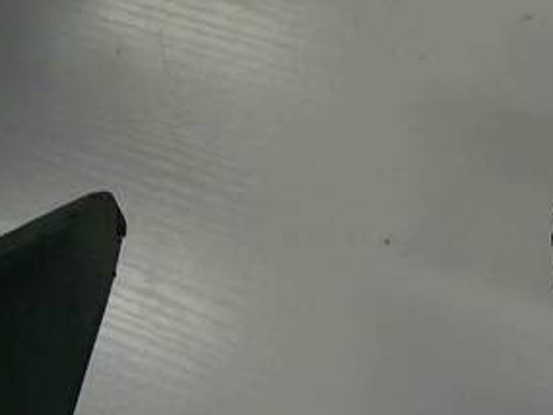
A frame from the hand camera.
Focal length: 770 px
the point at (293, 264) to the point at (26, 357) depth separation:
17.6 cm
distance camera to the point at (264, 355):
29.9 cm
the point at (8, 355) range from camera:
11.4 cm
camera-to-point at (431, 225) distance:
28.4 cm
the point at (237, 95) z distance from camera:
29.6 cm
